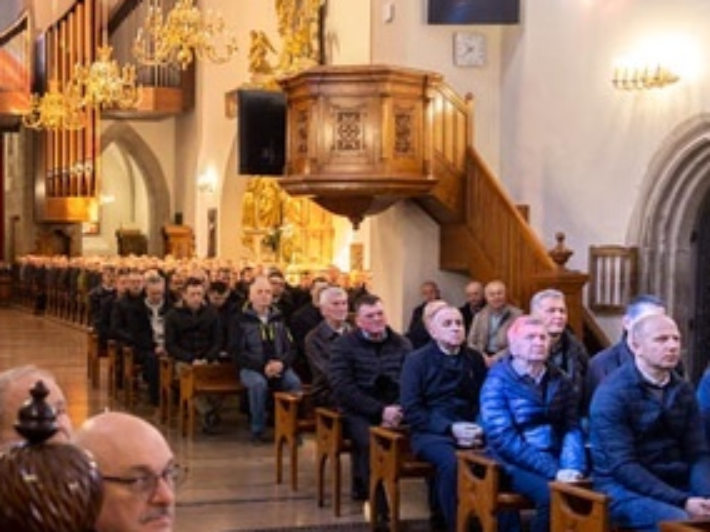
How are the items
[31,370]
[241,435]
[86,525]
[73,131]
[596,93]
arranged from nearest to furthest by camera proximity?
1. [86,525]
2. [31,370]
3. [241,435]
4. [596,93]
5. [73,131]

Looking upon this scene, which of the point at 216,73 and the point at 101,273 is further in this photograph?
the point at 216,73

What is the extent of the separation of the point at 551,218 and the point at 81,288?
8563 mm

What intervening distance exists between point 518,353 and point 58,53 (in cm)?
2040

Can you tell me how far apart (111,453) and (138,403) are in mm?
9239

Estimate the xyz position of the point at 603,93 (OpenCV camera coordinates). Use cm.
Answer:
(216, -152, 1142)

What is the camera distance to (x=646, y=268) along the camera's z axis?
10.9 metres

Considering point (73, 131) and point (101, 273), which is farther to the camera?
point (73, 131)

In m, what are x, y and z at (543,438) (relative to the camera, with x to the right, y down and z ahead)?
(0.79, 0.73, 5.45)

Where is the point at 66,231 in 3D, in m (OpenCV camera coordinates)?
(-5.96, -0.72, 25.51)

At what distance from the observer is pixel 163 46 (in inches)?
607

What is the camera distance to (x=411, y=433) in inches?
249

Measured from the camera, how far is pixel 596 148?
11528 mm

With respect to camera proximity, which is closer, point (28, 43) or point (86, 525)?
point (86, 525)

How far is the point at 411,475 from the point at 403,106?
5.50 m

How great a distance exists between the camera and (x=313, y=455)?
28.5 ft

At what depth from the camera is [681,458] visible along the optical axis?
16.5 ft

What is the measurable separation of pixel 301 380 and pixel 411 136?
2.66 metres

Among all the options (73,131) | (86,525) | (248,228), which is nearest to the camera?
(86,525)

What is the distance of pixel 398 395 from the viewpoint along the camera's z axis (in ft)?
22.8

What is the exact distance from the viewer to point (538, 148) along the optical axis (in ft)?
40.6

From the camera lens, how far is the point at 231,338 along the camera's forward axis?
9.76 m

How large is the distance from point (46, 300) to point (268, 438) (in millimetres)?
13697
